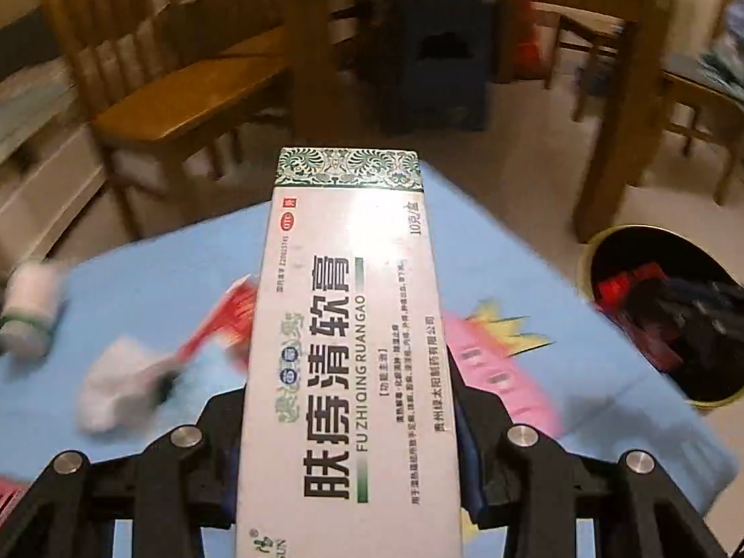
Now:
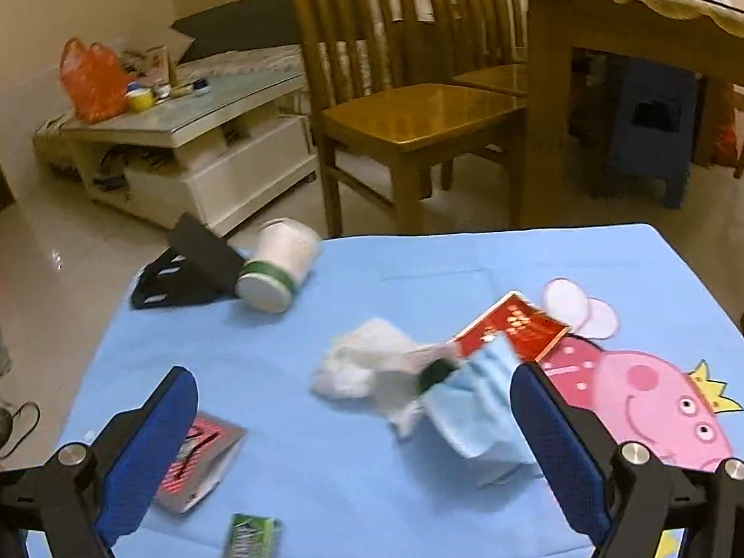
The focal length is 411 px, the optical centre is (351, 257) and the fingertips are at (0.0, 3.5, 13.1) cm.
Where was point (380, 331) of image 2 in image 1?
[120, 352]
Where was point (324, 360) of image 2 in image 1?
[82, 394]
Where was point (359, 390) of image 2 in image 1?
[106, 421]
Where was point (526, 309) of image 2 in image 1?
[252, 296]
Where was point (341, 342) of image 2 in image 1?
[93, 371]
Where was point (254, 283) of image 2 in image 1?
[5, 336]
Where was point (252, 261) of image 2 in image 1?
[3, 314]
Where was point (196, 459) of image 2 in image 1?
[0, 521]
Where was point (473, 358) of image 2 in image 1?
[192, 362]
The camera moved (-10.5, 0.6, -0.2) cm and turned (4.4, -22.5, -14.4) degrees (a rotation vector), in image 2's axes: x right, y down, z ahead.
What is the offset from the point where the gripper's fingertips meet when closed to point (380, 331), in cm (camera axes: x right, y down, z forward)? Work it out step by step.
Match in image 1: (120, 352)
Lens distortion: too large to triangulate
Depth by eye ≈ 34.4 cm
Right of the camera = (x - centre x) * depth / focal length = (380 - 351) * 34.4 / 411 = 2.4 cm
Down from the camera = (y - centre y) * depth / focal length = (331 - 257) * 34.4 / 411 = 6.2 cm
Offset = (right, down, depth) - fingertips = (2.4, 6.2, 34.4) - (0.0, 3.5, 13.1) = (2.4, 2.7, 21.3) cm
Is that point where the fingertips would close? no
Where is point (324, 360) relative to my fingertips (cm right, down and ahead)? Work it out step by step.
Match in image 1: (82, 394)
Lens distortion: too large to triangulate
Depth by eye ≈ 32.5 cm
Right of the camera ≈ -2.2 cm
Down from the camera ≈ 8.4 cm
Offset = (right, down, depth) - fingertips = (-2.2, 8.4, 32.5) - (0.0, 3.5, 13.1) = (-2.2, 4.9, 19.4) cm
Is that point where the fingertips would close? no
